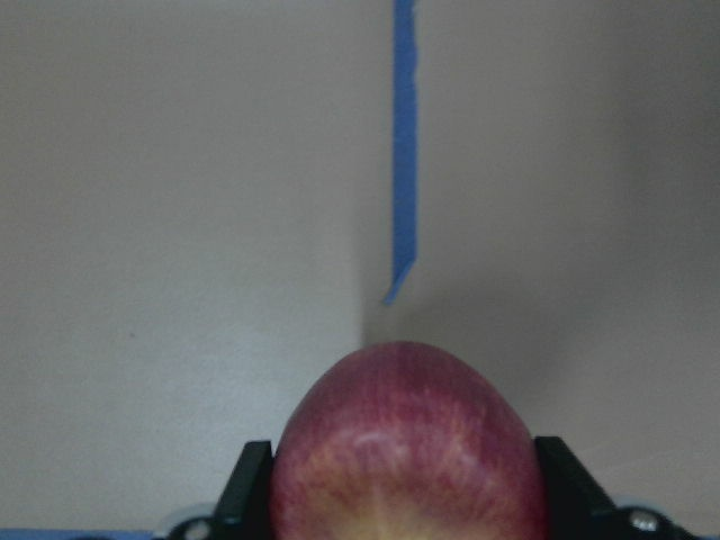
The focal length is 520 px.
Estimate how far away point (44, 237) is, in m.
0.237
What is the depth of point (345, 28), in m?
0.225
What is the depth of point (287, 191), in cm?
22.9
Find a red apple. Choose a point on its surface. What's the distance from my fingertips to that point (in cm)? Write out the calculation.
Where the fingertips would meet: at (400, 458), depth ≈ 16.0 cm
Red apple: at (403, 447), depth ≈ 13.0 cm
Forward = object depth - fingertip depth = 13.0 - 16.0 = -3.0 cm
Right of the fingertips ≈ -0.2 cm
Down from the fingertips ≈ -1.4 cm
Straight-line distance = √(forward² + right² + down²) = √((-3.0)² + (-0.2)² + (-1.4)²) = 3.3 cm
